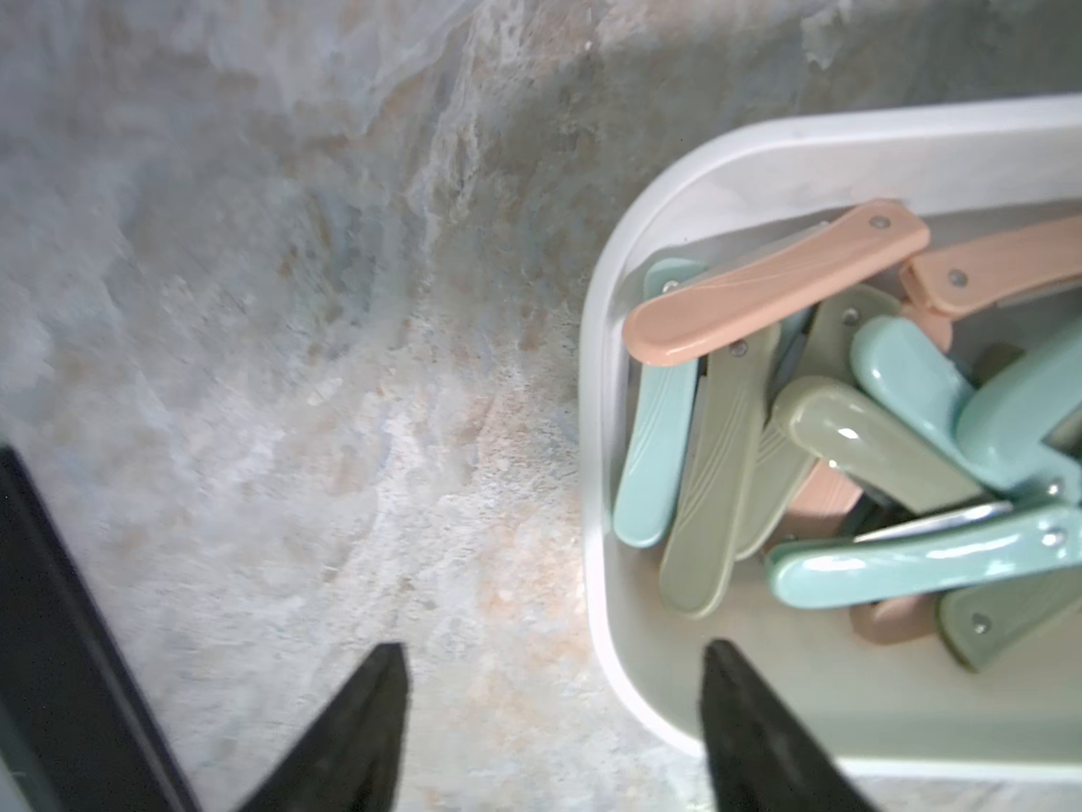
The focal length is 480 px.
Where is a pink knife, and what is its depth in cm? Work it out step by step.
Location: (774, 283)
Opposite edges: (627, 349), (917, 217)
Apparent span = sqrt((917 - 627)^2 + (349 - 217)^2) = 319 px
Real span ≈ 10.1 cm
Depth = focal length * real span / apparent span = 480 * 10.1 / 319 = 15.2 cm
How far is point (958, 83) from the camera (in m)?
0.163
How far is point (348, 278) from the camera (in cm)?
18.9
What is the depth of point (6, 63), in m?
0.183
